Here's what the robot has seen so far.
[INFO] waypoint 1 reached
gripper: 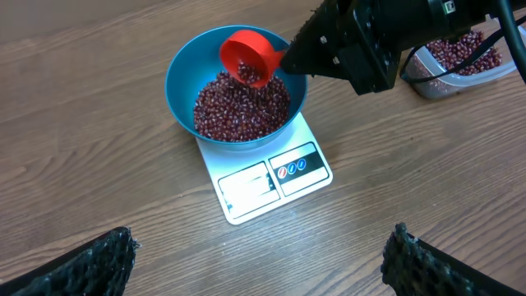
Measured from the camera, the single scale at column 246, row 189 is 0.349 metres away.
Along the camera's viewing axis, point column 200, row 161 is 0.382 metres out.
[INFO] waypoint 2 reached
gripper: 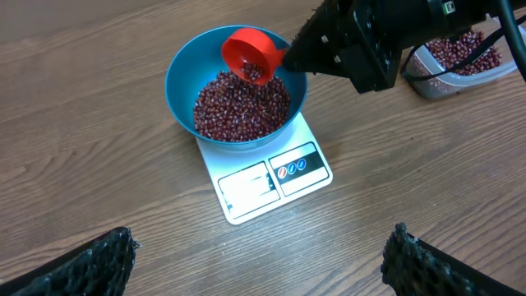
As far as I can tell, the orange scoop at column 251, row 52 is 0.285 metres from the camera.
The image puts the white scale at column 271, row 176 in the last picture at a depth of 0.356 metres.
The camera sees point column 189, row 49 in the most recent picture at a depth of 0.336 metres.
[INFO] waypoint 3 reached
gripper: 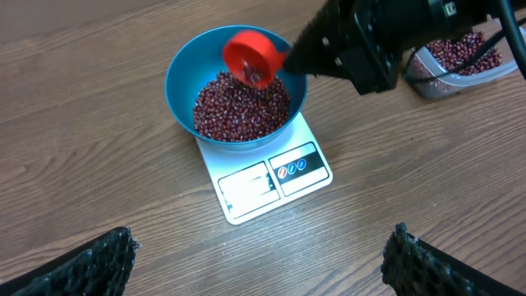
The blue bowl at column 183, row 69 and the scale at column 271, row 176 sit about 0.179 metres from each other.
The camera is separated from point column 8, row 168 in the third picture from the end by 0.376 metres.
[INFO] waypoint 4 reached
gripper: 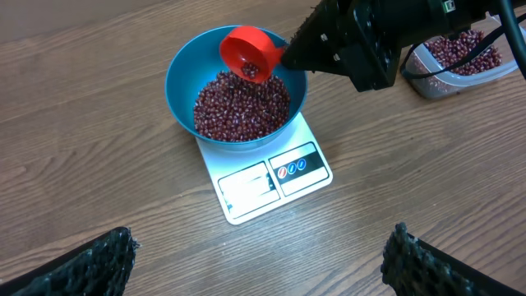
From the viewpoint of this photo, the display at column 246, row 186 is 0.350 metres away.
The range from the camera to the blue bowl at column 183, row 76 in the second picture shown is 0.341 metres.
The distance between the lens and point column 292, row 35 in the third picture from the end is 0.473 metres.
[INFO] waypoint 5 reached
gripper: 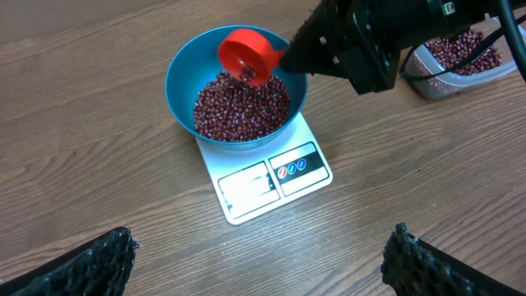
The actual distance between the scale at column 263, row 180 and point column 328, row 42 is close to 0.198 metres.
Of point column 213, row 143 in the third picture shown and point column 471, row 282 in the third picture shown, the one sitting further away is point column 213, row 143 in the third picture shown.
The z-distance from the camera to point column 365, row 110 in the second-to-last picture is 0.417 metres.
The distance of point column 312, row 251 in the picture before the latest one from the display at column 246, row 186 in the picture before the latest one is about 0.118 metres.
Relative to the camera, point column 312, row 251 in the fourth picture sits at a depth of 0.337 metres.
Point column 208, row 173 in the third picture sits 0.375 metres from the camera.
